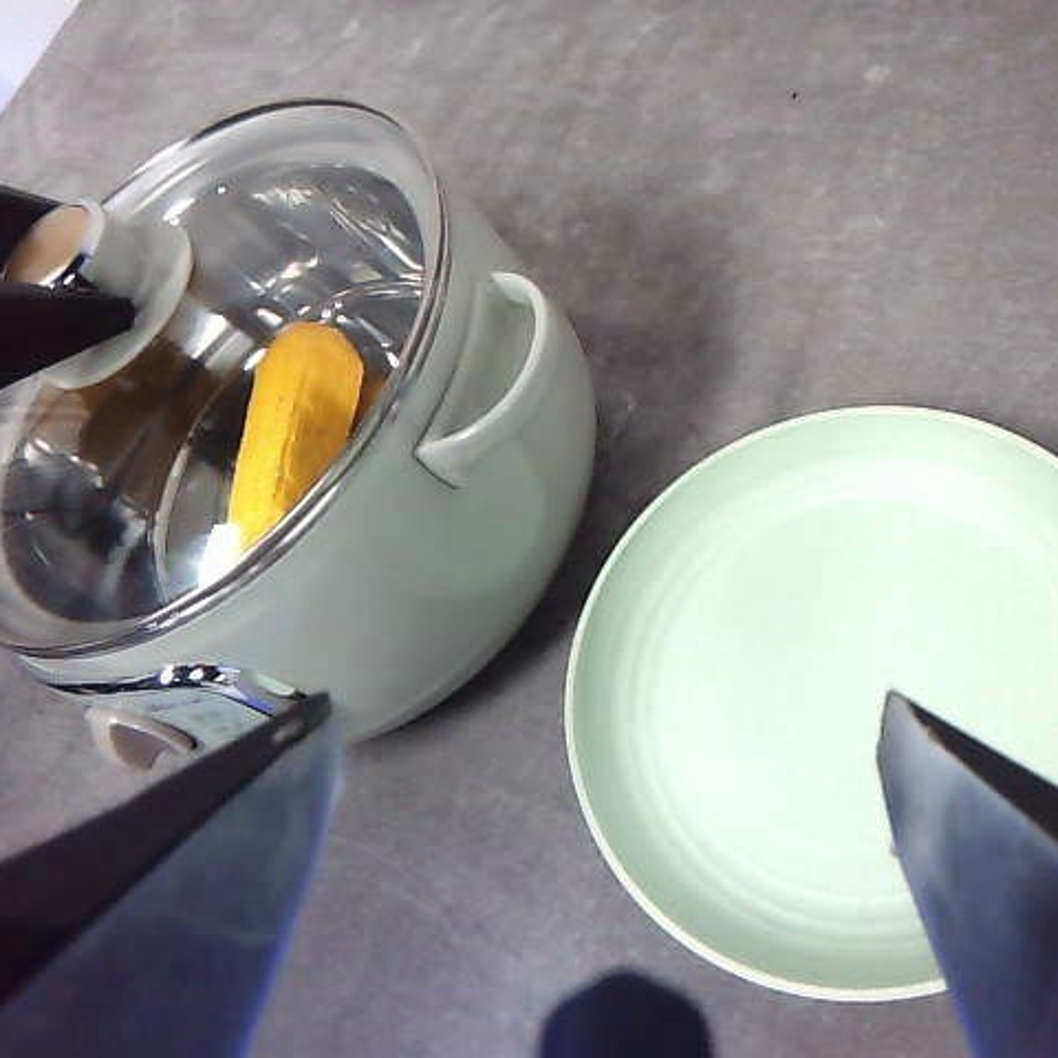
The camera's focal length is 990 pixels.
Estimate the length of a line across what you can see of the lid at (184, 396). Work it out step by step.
Physical size: about 23.6 cm
Opposite edges: (10, 644), (380, 118)
Size in pixels = sqrt((380 - 10)^2 + (644 - 118)^2) = 643 px
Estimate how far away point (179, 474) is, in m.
0.474
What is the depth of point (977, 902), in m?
0.093
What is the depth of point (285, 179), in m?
0.431
